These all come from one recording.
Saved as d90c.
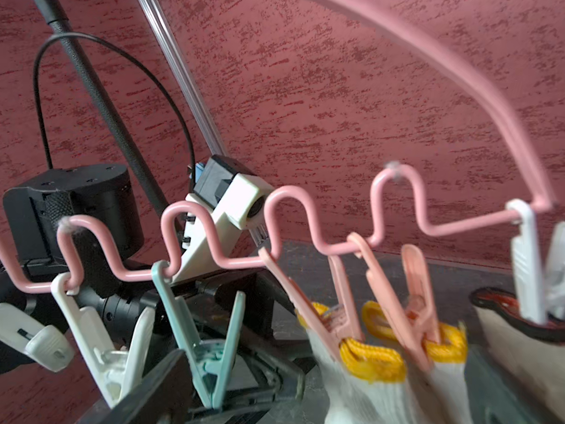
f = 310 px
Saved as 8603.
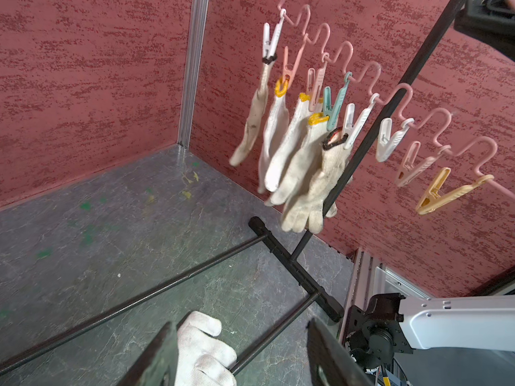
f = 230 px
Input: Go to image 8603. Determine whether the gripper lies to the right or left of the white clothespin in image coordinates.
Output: left
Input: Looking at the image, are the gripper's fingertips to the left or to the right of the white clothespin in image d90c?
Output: right
